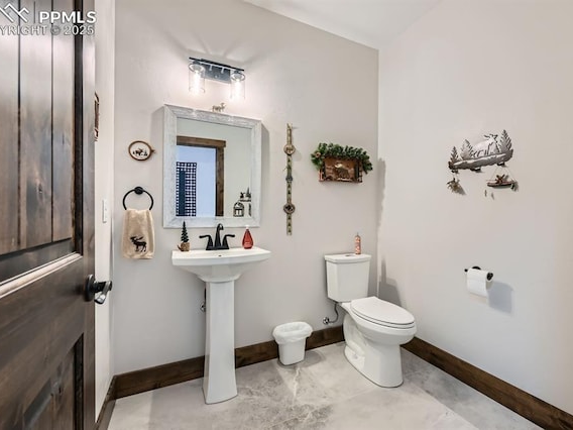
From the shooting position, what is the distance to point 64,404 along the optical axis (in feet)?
2.15

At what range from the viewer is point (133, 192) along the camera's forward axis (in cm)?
185

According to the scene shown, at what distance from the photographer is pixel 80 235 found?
748mm

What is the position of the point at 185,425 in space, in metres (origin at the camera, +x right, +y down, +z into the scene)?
(-0.56, 1.16, 1.57)

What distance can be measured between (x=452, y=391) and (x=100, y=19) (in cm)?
301

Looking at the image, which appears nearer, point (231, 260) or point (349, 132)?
point (231, 260)

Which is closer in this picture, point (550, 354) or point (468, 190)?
point (550, 354)

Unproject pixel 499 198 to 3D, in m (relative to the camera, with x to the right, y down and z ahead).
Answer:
(1.37, -0.11, 1.77)

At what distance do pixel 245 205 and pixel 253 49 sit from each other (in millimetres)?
1209

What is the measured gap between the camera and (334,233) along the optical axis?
2.54 m

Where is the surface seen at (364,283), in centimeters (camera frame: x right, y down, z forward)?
(68, 59, 242)

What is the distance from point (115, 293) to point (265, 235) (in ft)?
3.52

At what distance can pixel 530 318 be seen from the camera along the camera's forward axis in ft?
5.29

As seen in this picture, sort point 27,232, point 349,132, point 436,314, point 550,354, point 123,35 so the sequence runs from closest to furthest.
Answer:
point 27,232 → point 550,354 → point 123,35 → point 436,314 → point 349,132

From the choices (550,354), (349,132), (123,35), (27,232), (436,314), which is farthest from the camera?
(349,132)

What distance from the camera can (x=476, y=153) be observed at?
6.23 ft

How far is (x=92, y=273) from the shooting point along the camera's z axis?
833mm

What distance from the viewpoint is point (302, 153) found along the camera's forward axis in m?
2.39

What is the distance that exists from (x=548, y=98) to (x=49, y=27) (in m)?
2.20

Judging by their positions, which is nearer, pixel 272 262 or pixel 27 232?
pixel 27 232

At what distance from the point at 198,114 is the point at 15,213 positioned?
5.63 feet

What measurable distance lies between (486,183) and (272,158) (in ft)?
4.99

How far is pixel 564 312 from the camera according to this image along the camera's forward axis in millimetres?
1480
